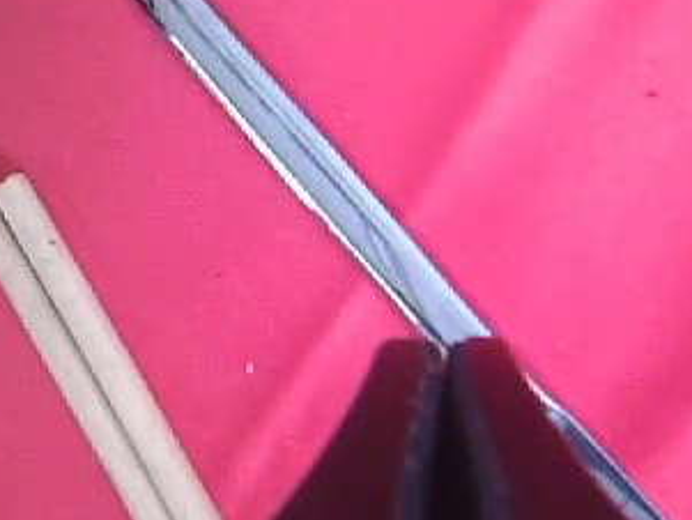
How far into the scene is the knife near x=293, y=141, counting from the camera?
Estimated at 7.9 in.
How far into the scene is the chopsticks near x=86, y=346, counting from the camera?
Estimated at 8.6 in.
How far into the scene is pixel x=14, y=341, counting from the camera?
Estimated at 8.9 in.
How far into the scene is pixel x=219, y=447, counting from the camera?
Estimated at 8.3 in.
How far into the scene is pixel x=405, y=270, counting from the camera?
Estimated at 7.6 in.
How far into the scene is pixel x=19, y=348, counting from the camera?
Estimated at 8.9 in.
